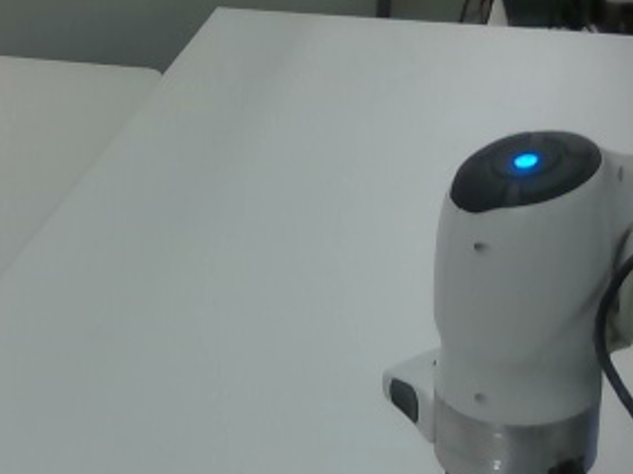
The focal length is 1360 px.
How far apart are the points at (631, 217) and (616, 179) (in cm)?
2.9
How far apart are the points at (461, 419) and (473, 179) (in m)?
0.130
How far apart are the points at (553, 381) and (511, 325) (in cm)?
4.4
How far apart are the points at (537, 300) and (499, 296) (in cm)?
1.8
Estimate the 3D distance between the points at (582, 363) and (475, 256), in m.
0.087
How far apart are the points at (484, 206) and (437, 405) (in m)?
0.131
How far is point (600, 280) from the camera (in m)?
0.668
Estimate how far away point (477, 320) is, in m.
0.677
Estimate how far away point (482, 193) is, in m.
0.658
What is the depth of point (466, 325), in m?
0.684
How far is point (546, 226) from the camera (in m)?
0.641
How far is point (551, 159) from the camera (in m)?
0.658
